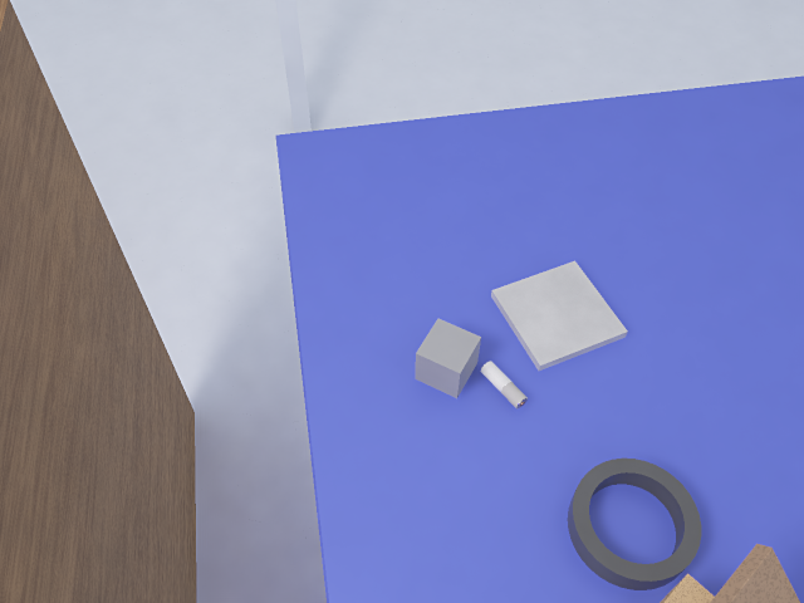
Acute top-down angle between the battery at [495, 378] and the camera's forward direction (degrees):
37°
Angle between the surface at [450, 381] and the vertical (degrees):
0°
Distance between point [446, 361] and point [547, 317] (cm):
13.1 cm
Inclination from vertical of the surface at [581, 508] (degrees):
90°
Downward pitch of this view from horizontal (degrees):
53°
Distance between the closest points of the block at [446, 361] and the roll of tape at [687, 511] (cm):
13.3 cm
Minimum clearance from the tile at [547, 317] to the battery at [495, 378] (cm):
3.3 cm
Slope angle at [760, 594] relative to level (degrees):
43°
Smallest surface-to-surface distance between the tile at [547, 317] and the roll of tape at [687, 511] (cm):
11.2 cm
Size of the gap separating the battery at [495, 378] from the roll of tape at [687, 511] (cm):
8.6 cm
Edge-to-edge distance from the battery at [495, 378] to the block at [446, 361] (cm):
0.8 cm
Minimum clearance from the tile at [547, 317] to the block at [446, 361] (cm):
4.9 cm
